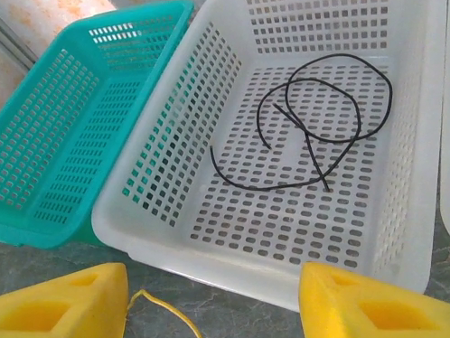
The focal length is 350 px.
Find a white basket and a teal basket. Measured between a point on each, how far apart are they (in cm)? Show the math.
White basket: at (165, 210), depth ≈ 38.1 cm
Teal basket: at (24, 189), depth ≈ 50.5 cm
Difference in the image plane ≈ 22.0 cm
Depth difference = 50.5 − 38.1 = 12.4 cm
Total distance = √(difference in the image plane² + depth difference²) = √(22.0² + 12.4²) = 25.3 cm
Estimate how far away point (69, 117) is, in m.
0.566
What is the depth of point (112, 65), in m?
0.603
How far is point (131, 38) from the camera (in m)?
0.544
